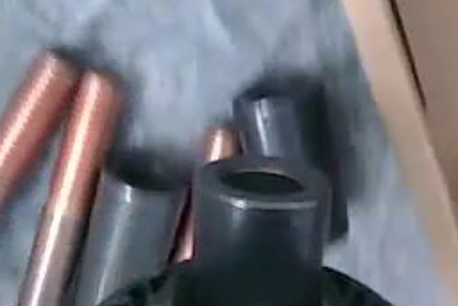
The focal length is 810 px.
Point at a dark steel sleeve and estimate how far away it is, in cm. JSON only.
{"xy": [251, 283], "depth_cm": 11.2}
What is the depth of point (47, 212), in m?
0.167
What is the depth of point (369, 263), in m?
0.188
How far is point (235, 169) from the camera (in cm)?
12.2
